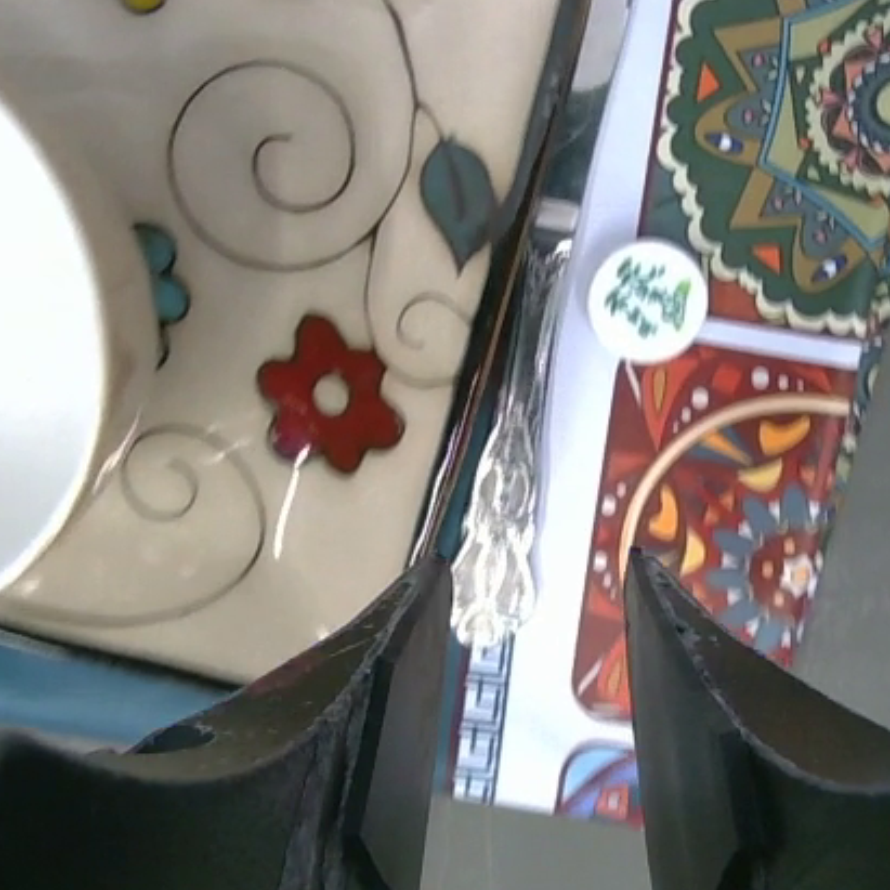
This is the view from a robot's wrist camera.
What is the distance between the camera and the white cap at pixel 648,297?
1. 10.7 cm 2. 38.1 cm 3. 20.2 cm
3
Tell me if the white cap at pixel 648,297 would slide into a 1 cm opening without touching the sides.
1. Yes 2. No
2
